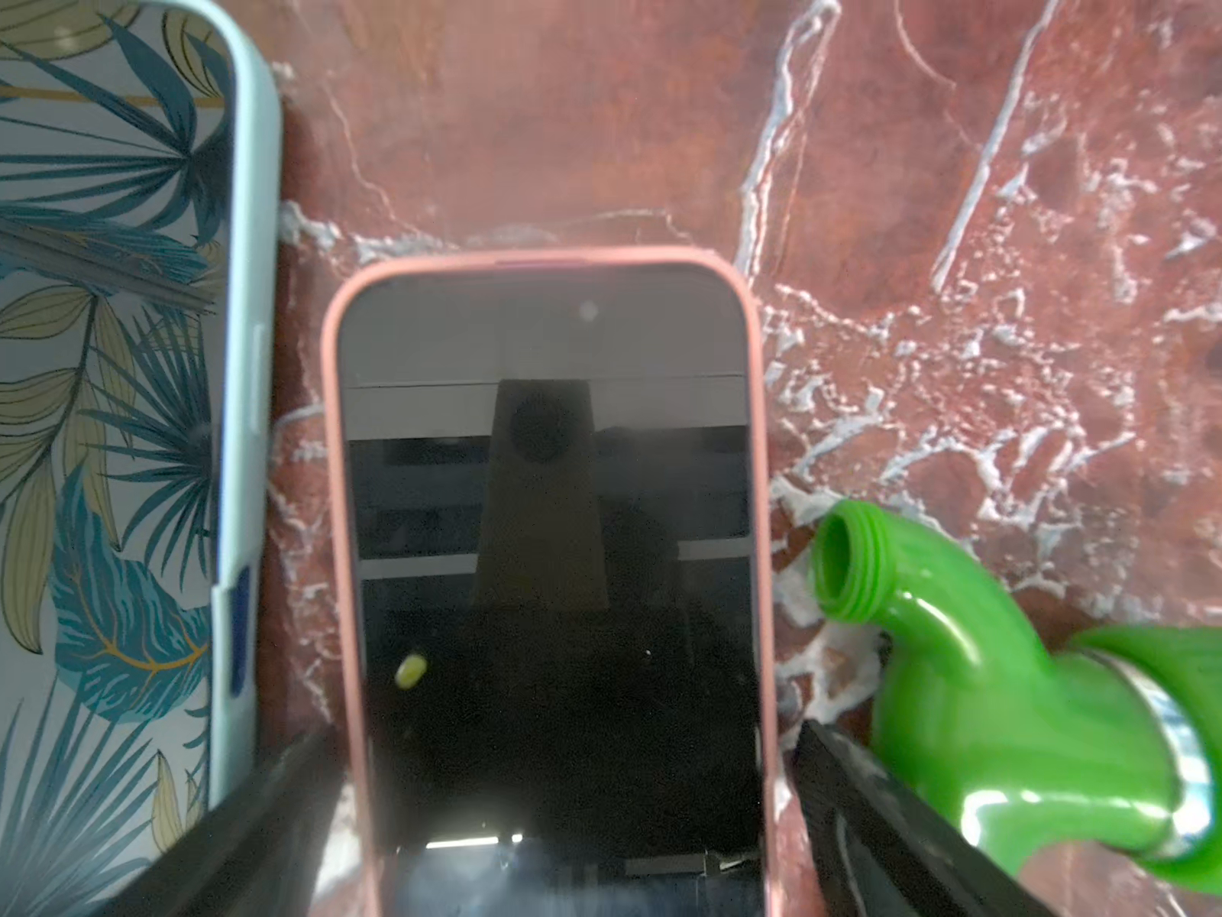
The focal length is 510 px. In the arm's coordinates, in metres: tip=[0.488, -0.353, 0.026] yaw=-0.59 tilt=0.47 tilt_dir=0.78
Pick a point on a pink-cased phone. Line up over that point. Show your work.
Pink-cased phone: pixel (346, 578)
Going straight down, the gripper lands at: (566, 745)
Gap right in the picture ≈ -0.039 m
Gap up in the picture ≈ 0.030 m
Picture right, in the arm's axes = (cos(yaw), sin(yaw)) = (cos(-0.59), sin(-0.59)) = (0.831, -0.556)
Picture up, in the arm's axes = (-sin(yaw), cos(yaw)) = (0.556, 0.831)
Move = gap right × picture right + gap up × picture up = -0.039 × (0.831, -0.556) + 0.030 × (0.556, 0.831) = (-0.016, 0.047) m
New position = tip + move = (0.488, -0.353) + (-0.016, 0.047) = (0.472, -0.306) m
Length of the move = √((-0.016)² + 0.047²) = 0.050 m
Already lined up (within 0.02 m)? 0.050 ≥ 0.02, so no
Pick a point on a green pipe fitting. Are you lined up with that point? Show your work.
Green pipe fitting: pixel (1129, 743)
Going straight down, the gripper lands at: (566, 745)
Gap right in the picture ≈ 0.085 m
Gap up in the picture ≈ 0.010 m
Picture right, in the arm's axes = (cos(yaw), sin(yaw)) = (cos(-0.59), sin(-0.59)) = (0.831, -0.556)
Picture up, in the arm's axes = (-sin(yaw), cos(yaw)) = (0.556, 0.831)
Move = gap right × picture right + gap up × picture up = 0.085 × (0.831, -0.556) + 0.010 × (0.556, 0.831) = (0.076, -0.039) m
New position = tip + move = (0.488, -0.353) + (0.076, -0.039) = (0.564, -0.392) m
Length of the move = √(0.076² + (-0.039)²) = 0.085 m
Lined up (within 0.02 m)? 0.085 ≥ 0.02, so no
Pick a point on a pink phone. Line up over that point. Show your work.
Pink phone: pixel (544, 387)
Going straight down, the gripper lands at: (566, 745)
Gap right in the picture ≈ -0.004 m
Gap up in the picture ≈ 0.062 m
Picture right, in the arm's axes = (cos(yaw), sin(yaw)) = (cos(-0.59), sin(-0.59)) = (0.831, -0.556)
Picture up, in the arm's axes = (-sin(yaw), cos(yaw)) = (0.556, 0.831)
Move = gap right × picture right + gap up × picture up = -0.004 × (0.831, -0.556) + 0.062 × (0.556, 0.831) = (0.031, 0.054) m
New position = tip + move = (0.488, -0.353) + (0.031, 0.054) = (0.519, -0.299) m
Length of the move = √(0.031² + 0.054²) = 0.062 m
Already lined up (within 0.02 m)? 0.062 ≥ 0.02, so no
